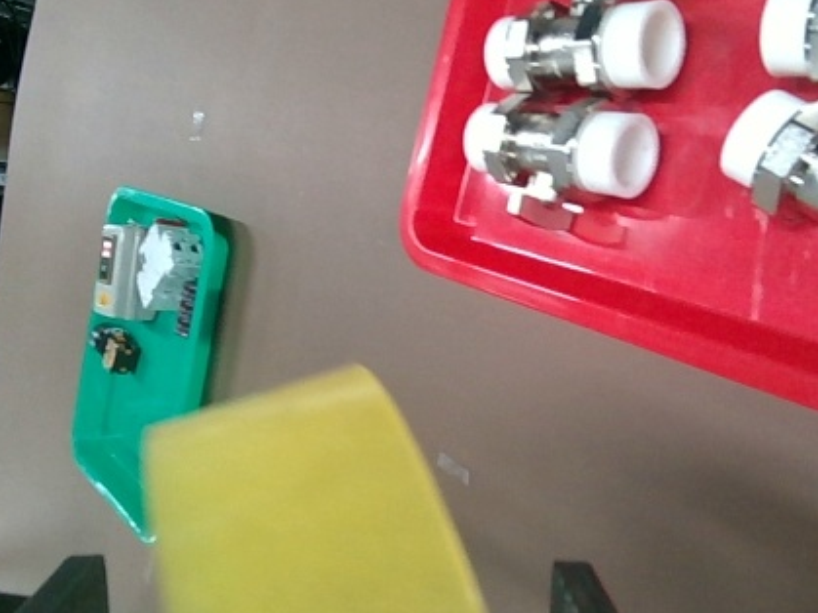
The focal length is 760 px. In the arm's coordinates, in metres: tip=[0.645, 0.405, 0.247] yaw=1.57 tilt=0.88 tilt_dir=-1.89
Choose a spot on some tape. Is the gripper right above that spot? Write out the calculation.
Tape: at (325, 594)
Going straight down, the gripper lands at: (337, 578)
Gap right in the picture ≈ 0.017 m
Gap up in the picture ≈ 0.002 m
Picture right, in the arm's axes = (cos(yaw), sin(yaw)) = (cos(1.57), sin(1.57)) = (0.001, 1.000)
Picture up, in the arm's axes = (-sin(yaw), cos(yaw)) = (-1.000, 0.001)
Move = gap right × picture right + gap up × picture up = 0.017 × (0.001, 1.000) + 0.002 × (-1.000, 0.001) = (-0.002, 0.017) m
Target = tip + move = (0.645, 0.405) + (-0.002, 0.017) = (0.643, 0.422) m
Distance to move = √((-0.002)² + 0.017²) = 0.017 m
Lined up (within 0.02 m)? 0.017 < 0.02, so yes
